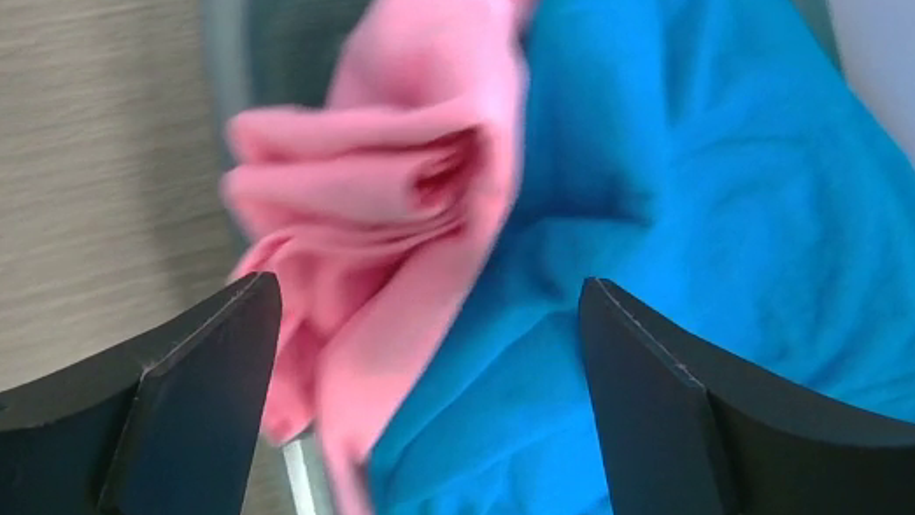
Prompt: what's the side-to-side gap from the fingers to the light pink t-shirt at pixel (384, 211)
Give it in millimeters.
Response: 10 mm to the left

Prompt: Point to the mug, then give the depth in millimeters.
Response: Mug not found

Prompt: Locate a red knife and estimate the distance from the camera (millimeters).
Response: Not found

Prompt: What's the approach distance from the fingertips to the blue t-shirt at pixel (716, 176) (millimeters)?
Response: 75 mm

